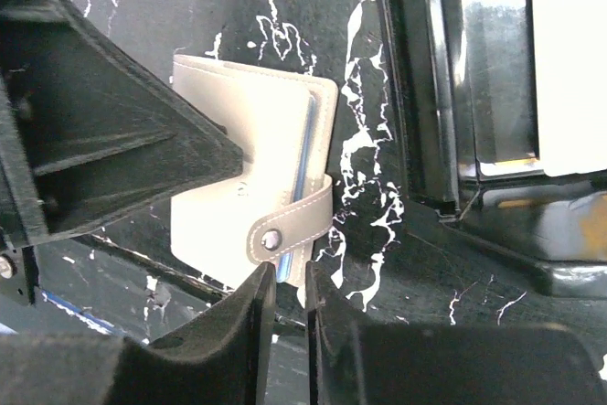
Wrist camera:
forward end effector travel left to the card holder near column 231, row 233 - 4.0 centimeters.
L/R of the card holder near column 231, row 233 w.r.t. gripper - Left.
